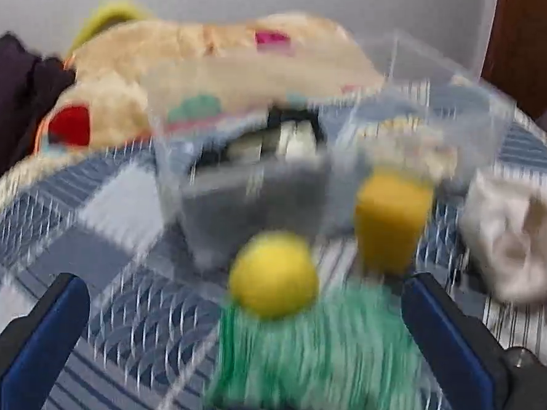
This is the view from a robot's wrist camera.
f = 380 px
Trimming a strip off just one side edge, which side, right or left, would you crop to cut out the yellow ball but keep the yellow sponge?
left
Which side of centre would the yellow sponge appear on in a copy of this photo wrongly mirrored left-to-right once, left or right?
left
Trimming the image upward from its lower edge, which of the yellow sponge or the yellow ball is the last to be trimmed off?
the yellow sponge
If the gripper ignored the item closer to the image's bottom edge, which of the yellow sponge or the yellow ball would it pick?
the yellow sponge
